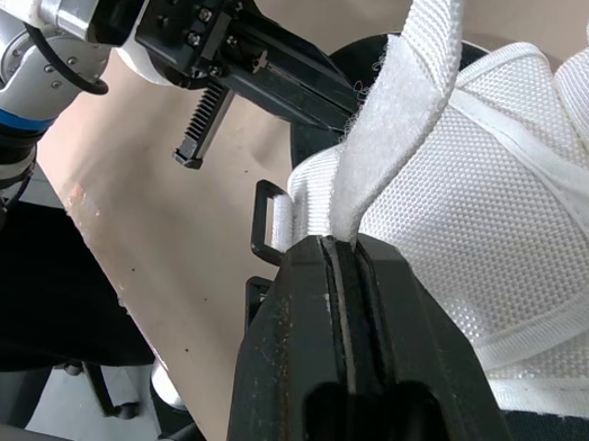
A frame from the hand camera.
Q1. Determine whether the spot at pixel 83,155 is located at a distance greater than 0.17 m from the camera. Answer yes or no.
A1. yes

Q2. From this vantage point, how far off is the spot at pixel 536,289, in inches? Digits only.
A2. 4.3

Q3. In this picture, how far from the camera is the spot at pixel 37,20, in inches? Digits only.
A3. 5.4

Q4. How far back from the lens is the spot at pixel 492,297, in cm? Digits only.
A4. 11.5

